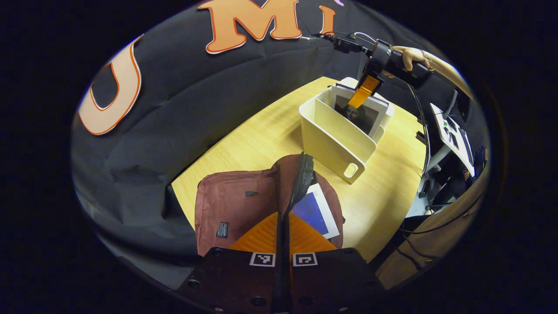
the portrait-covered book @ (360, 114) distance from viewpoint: 33.4 centimetres
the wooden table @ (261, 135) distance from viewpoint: 55.7 centimetres
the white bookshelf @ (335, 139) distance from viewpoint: 31.3 centimetres
